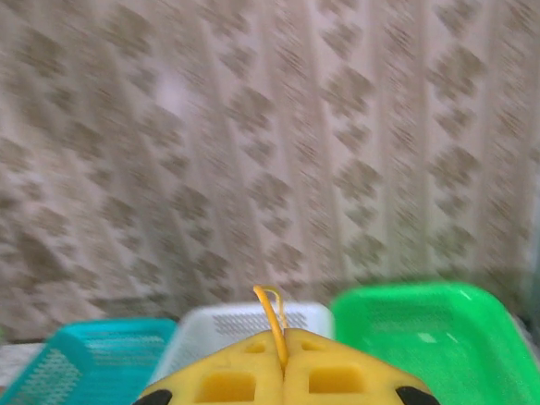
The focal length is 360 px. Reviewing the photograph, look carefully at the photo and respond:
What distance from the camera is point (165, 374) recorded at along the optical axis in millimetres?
548

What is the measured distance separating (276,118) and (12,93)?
16.21 inches

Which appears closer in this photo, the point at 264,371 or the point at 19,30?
the point at 264,371

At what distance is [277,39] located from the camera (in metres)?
0.48

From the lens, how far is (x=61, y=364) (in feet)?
2.20

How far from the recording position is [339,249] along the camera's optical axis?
0.62 meters

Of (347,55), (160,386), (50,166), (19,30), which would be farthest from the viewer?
(50,166)

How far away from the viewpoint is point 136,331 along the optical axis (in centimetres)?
66.6

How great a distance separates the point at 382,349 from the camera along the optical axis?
61.3cm

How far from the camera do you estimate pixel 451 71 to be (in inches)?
18.38

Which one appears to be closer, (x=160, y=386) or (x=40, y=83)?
(x=160, y=386)

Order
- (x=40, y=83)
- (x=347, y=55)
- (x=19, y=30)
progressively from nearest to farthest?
1. (x=347, y=55)
2. (x=19, y=30)
3. (x=40, y=83)

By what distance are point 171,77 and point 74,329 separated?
51.2 cm

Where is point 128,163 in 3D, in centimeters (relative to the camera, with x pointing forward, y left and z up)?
(59.7, 23.3, 6.4)

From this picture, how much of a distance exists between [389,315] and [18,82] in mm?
704

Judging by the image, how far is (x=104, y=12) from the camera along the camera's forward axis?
490mm

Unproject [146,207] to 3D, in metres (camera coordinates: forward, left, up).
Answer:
(0.636, 0.216, -0.009)

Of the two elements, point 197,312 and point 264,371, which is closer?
point 264,371

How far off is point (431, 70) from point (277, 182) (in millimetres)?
268

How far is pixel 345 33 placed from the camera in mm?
463

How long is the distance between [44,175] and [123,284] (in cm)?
25.5

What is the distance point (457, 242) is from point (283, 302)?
331 millimetres

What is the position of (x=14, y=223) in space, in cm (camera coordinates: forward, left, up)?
(69.1, 48.7, -4.0)
